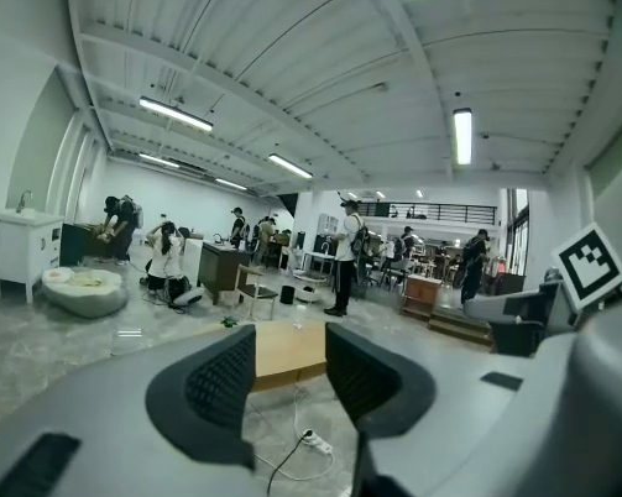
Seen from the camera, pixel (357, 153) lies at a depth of 3242 mm.
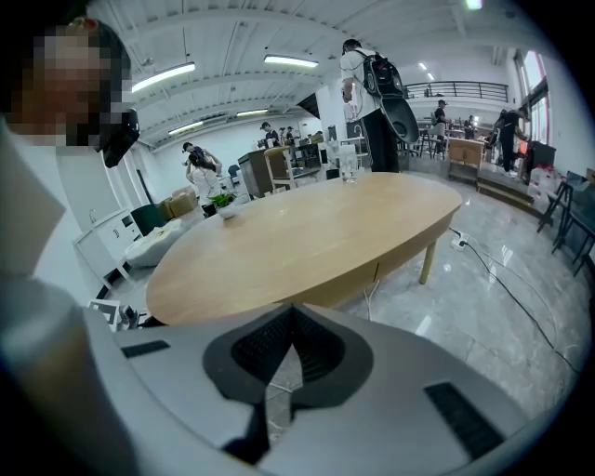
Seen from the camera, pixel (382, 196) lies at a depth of 364 mm.
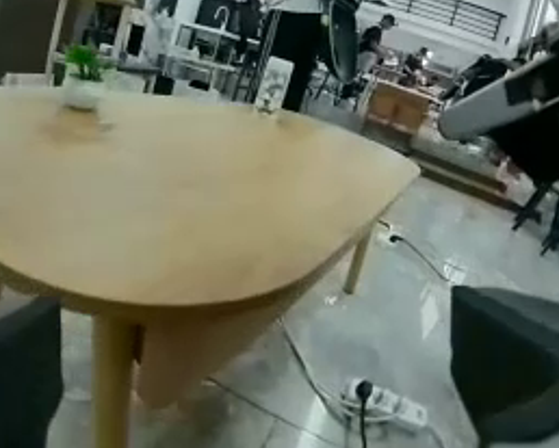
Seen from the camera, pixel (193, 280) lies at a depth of 193 mm.
